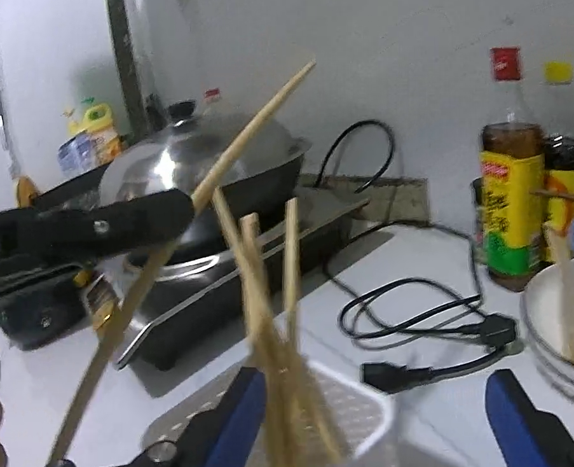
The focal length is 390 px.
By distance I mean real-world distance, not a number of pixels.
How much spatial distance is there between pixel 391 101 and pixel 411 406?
0.44m

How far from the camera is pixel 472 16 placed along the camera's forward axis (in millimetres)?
401

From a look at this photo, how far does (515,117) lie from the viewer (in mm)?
324

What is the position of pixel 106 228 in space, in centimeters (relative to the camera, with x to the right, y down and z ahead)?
(-6.7, -0.3, 13.3)

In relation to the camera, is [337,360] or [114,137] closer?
[337,360]

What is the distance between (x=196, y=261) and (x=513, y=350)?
34.7cm

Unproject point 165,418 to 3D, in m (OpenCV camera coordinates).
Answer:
(-0.070, 0.095, 0.186)

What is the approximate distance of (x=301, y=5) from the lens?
0.60 m

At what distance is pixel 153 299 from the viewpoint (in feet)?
1.36

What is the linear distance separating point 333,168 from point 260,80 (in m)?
0.25

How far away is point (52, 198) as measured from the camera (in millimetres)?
935

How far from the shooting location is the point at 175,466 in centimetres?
7.6

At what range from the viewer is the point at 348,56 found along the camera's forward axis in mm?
578

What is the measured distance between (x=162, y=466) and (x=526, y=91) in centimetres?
50.1

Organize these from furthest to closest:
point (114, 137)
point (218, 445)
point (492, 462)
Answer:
1. point (114, 137)
2. point (492, 462)
3. point (218, 445)

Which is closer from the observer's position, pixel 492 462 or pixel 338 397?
pixel 338 397

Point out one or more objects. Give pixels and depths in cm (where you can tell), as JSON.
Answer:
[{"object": "black power cord", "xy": [419, 313]}, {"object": "pale desk", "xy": [444, 415], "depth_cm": 26.2}]

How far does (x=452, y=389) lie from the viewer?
0.932ft
